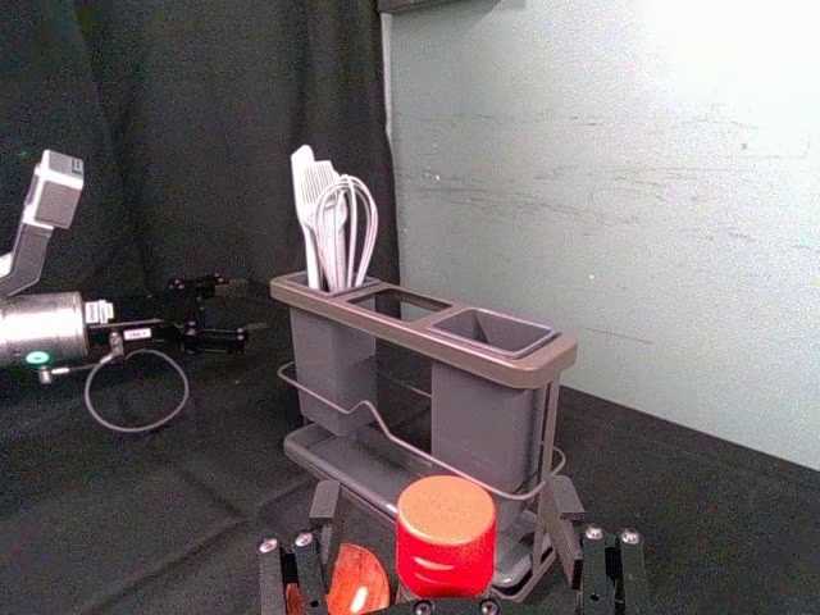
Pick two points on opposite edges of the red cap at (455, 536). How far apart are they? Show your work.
Real span ≈ 2.8 cm
Opposite edges: (396, 536), (496, 536)
Span in pixels = 496 − 396 = 100 px
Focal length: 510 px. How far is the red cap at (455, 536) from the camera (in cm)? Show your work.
Depth = focal length × real span / span in pixels = 510 × 2.8 / 100 = 14.3 cm
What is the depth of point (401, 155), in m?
1.011
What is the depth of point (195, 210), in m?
0.875
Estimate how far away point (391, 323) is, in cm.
31.1
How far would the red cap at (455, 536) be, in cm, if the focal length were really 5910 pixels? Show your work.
Depth = focal length × real span / span in pixels = 5910 × 2.8 / 100 = 165.5 cm
